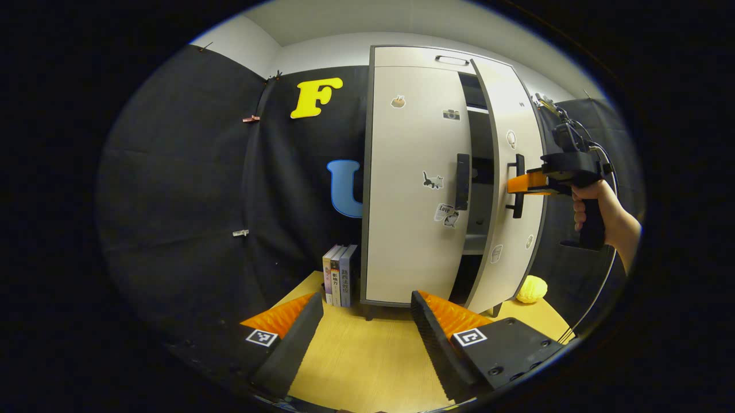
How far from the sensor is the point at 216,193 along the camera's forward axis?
67.3 centimetres

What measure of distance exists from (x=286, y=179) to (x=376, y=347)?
932 mm

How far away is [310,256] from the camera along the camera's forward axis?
37.87 inches

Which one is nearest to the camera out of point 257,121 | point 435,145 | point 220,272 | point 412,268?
point 435,145

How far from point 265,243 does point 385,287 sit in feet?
2.552

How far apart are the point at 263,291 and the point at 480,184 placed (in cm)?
137.2

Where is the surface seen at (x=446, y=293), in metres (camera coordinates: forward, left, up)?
(0.465, -0.242, -0.293)

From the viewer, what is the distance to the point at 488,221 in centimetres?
67.7

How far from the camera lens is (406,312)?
59.2 cm

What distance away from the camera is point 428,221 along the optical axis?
1.451 feet

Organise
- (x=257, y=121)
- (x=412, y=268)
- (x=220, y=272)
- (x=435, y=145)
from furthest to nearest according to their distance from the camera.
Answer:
(x=257, y=121) → (x=220, y=272) → (x=412, y=268) → (x=435, y=145)

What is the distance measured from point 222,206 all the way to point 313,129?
25.85 inches

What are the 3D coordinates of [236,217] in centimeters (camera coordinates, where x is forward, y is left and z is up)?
(80.6, 69.8, -5.3)

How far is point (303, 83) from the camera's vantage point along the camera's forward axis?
0.813 metres

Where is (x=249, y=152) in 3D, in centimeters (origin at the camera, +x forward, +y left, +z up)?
(83.1, 65.4, 35.6)

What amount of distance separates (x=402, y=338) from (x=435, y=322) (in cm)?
54.0

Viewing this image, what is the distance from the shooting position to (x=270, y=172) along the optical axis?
2.898ft

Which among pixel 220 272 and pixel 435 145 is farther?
pixel 220 272

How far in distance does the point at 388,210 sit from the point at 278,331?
0.403m

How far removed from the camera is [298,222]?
0.931 meters

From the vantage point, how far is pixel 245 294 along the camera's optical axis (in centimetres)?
79.6

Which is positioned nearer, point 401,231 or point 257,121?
point 401,231

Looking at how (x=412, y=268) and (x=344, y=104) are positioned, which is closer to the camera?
(x=412, y=268)
